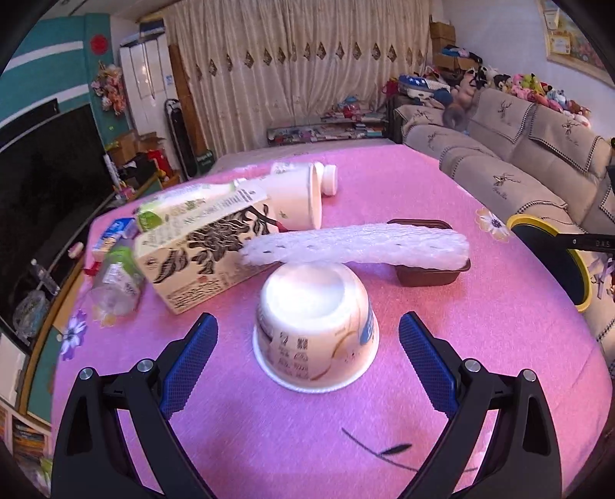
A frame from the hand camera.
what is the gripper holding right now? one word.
nothing
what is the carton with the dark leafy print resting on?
it's resting on the table with the pink cover.
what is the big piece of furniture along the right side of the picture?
it's a light-colored sofa with covers draped over it.
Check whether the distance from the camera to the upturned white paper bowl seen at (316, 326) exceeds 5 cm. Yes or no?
Yes.
